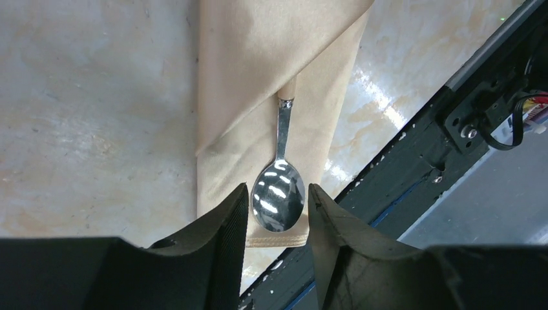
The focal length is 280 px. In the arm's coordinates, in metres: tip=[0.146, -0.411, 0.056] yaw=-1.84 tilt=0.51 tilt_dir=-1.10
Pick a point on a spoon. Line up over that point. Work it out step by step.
Spoon: pixel (278, 187)
Going straight down, the gripper lands at: (257, 159)
Offset right in the picture: about 0.010 m
Offset up in the picture: about -0.017 m
Picture right, in the arm's axes = (cos(yaw), sin(yaw)) = (cos(-1.84), sin(-1.84)) = (-0.266, -0.964)
Picture up, in the arm's axes = (-sin(yaw), cos(yaw)) = (0.964, -0.266)
Move = offset right * picture right + offset up * picture up = 0.010 * (-0.266, -0.964) + (-0.017) * (0.964, -0.266) = (-0.019, -0.005) m
New position = tip + move = (0.146, -0.411) + (-0.019, -0.005) = (0.127, -0.416) m
Length of the move = sqrt((-0.019)^2 + (-0.005)^2) = 0.01965 m
Lined up before the move (within 0.02 m)? 0.01965 < 0.02, so yes
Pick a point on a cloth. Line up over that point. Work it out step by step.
Cloth: pixel (271, 41)
Going straight down, the gripper lands at: (257, 159)
Offset right in the picture: about 0.005 m
Offset up in the picture: about 0.072 m
Picture right, in the arm's axes = (cos(yaw), sin(yaw)) = (cos(-1.84), sin(-1.84)) = (-0.266, -0.964)
Picture up, in the arm's axes = (-sin(yaw), cos(yaw)) = (0.964, -0.266)
Move = offset right * picture right + offset up * picture up = 0.005 * (-0.266, -0.964) + 0.072 * (0.964, -0.266) = (0.068, -0.024) m
New position = tip + move = (0.146, -0.411) + (0.068, -0.024) = (0.214, -0.435) m
Length of the move = sqrt(0.068^2 + (-0.024)^2) = 0.072 m
Lined up before the move (within 0.02 m)? 0.072 >= 0.02, so no
